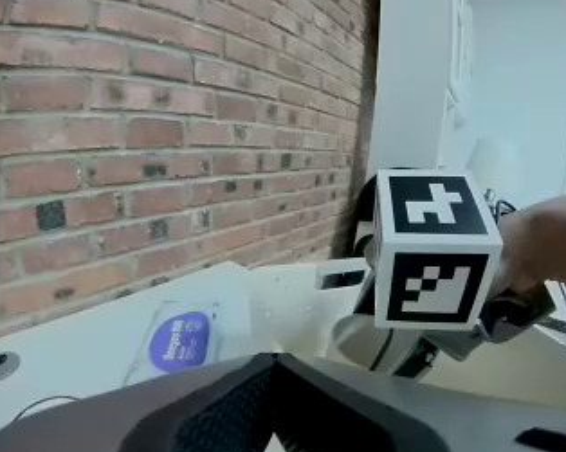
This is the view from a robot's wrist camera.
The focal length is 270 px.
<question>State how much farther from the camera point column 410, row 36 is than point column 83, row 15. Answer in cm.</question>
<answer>48.6 centimeters</answer>
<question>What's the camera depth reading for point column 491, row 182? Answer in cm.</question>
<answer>80.3 centimeters</answer>
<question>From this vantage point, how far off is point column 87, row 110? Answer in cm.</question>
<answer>32.1 centimeters</answer>
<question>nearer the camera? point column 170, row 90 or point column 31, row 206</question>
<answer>point column 31, row 206</answer>
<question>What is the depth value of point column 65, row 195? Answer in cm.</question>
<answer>32.9 centimeters</answer>
